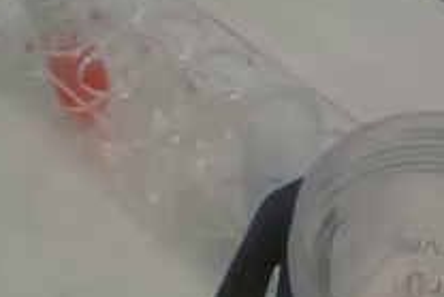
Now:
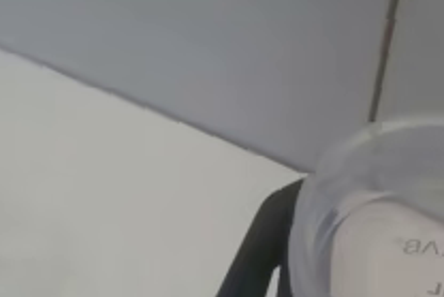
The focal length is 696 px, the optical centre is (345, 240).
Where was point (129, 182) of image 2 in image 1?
out of view
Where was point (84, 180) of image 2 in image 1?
out of view
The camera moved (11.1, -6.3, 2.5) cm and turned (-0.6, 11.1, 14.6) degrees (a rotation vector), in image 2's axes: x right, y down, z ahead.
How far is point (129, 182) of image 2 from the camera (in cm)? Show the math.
Same point in image 1: out of view, so can't triangulate
Estimated depth ~ 40.9 cm
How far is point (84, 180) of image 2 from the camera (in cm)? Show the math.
Same point in image 1: out of view, so can't triangulate
Estimated depth ~ 40.7 cm
